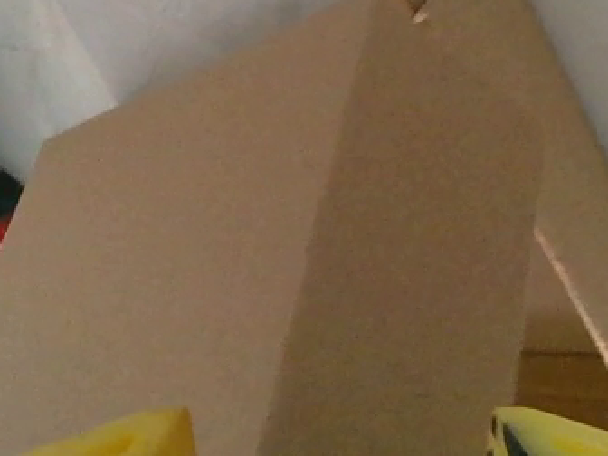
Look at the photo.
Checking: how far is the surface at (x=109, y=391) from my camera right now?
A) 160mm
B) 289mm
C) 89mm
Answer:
A
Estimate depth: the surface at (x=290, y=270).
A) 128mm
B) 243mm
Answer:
A
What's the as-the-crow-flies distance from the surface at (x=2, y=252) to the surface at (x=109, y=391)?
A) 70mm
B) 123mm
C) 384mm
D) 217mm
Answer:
B
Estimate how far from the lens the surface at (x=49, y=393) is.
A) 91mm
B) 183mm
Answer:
B
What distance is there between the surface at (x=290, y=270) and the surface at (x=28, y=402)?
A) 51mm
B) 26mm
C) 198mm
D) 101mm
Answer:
D
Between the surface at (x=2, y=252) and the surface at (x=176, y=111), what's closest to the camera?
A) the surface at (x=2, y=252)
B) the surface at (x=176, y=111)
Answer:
B
